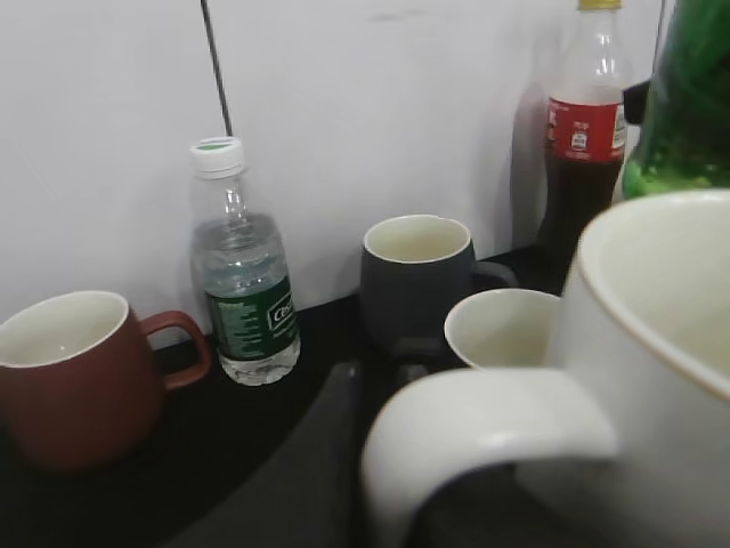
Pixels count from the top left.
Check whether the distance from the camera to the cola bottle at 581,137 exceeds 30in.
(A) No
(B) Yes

A

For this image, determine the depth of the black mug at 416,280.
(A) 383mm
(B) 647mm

A

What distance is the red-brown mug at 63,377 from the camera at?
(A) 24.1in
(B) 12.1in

B

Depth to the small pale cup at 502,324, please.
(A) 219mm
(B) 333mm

B

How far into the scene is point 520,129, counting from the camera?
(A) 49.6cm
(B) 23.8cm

A

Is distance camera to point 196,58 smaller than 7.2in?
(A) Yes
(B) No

B

